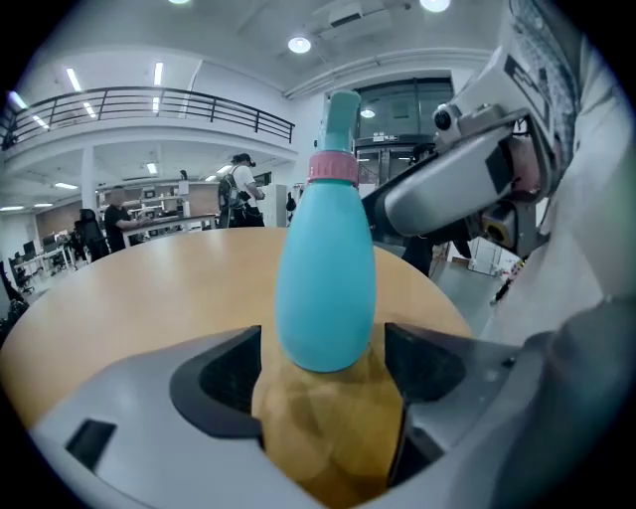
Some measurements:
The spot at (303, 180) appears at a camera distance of 167.7in.
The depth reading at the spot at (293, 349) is 3.4in.
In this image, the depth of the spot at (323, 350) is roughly 3.1in.
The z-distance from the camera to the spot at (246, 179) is 58.6in.
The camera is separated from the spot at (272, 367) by 3.8in.
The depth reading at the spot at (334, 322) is 2.9in.
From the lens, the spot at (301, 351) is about 3.3in away.
